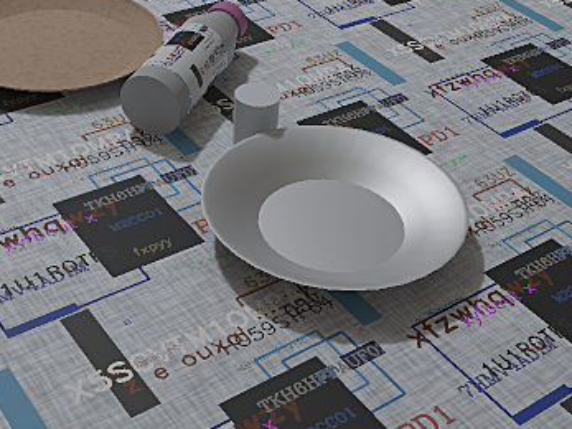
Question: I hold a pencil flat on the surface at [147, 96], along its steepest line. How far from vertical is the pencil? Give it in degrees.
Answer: 0

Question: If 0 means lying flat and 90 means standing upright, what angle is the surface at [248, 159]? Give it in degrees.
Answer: 32

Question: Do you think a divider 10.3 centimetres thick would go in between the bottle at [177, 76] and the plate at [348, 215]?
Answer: no

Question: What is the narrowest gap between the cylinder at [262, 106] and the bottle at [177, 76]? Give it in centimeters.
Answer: 2.8

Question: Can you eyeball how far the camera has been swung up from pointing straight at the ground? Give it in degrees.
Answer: 52

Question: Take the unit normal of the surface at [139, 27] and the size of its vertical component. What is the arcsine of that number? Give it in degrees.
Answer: 61

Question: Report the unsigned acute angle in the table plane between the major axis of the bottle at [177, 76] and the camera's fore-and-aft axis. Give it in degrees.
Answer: 16

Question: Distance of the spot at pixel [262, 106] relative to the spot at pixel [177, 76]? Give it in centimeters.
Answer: 6.0

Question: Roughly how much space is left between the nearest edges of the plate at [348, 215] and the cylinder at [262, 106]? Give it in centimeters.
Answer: 0.6

